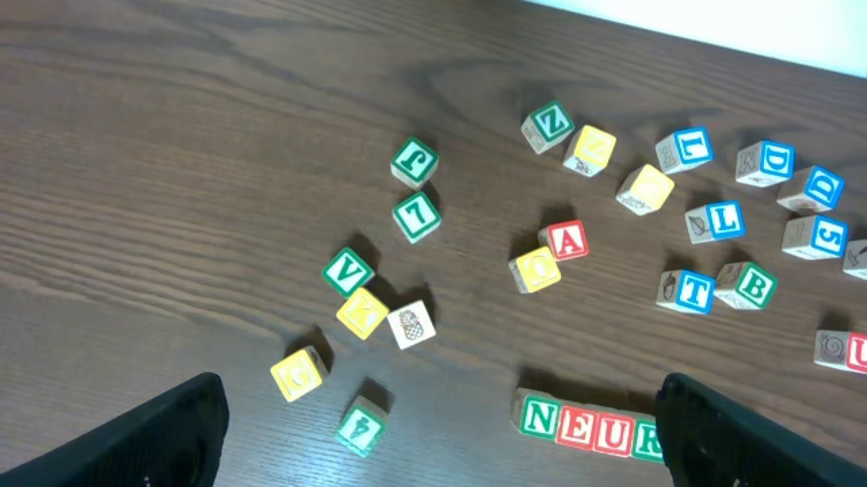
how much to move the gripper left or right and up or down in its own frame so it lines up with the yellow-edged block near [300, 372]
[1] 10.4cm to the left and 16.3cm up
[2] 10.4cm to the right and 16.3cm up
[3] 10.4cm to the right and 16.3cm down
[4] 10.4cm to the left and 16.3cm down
4
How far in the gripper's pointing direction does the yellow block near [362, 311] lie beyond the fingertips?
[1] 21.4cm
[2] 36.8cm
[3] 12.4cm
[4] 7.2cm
1
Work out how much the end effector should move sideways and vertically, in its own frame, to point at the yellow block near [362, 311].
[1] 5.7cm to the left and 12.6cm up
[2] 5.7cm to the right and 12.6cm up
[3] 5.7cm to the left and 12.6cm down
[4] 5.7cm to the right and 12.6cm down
3
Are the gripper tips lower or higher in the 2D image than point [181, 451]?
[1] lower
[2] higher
2
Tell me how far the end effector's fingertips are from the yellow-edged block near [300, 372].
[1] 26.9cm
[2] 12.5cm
1
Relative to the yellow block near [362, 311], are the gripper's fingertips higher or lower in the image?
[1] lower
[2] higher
1
